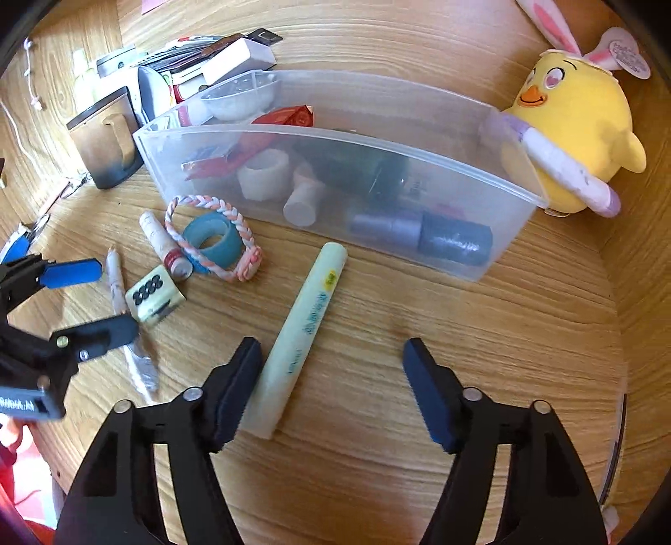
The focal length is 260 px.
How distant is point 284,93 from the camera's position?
8.83 inches

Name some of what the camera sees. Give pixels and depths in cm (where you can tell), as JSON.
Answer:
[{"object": "pale green tube", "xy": [302, 336], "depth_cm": 11.5}, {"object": "clear plastic bin", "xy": [336, 134]}]

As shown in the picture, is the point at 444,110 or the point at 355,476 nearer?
the point at 355,476

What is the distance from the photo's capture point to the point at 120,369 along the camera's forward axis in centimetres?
11.2

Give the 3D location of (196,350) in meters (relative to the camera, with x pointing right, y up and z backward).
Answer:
(-0.073, -0.039, -0.123)

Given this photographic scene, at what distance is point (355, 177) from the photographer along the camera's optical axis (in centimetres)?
11.6

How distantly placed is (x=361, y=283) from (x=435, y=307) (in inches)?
1.76

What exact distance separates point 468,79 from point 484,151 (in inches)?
5.16

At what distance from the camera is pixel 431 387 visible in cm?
8.0

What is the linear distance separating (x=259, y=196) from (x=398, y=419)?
0.484 ft

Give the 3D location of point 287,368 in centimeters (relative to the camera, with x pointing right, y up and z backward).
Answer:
(-1.9, -3.9, -10.7)

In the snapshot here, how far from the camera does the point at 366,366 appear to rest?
0.393 feet

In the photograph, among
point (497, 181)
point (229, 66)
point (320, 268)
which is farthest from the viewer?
point (229, 66)

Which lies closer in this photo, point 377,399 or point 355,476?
point 355,476

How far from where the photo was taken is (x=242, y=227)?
0.148m

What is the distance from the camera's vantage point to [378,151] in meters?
0.098

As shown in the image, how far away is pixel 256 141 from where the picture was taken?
0.114 meters

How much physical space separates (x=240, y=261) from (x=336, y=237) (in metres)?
0.061
